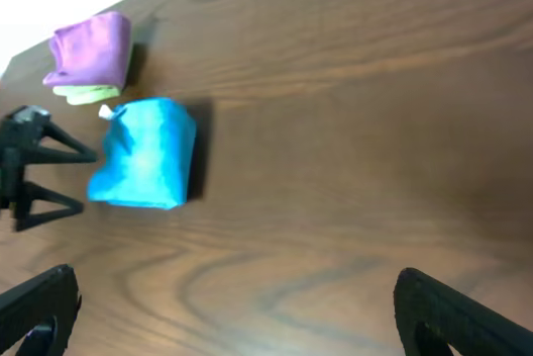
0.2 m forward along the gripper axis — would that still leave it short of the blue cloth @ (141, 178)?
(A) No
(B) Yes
(B) Yes
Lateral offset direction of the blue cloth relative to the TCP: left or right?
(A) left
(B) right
(A) left
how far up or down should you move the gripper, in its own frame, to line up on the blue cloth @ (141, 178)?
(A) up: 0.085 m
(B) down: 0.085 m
(B) down: 0.085 m
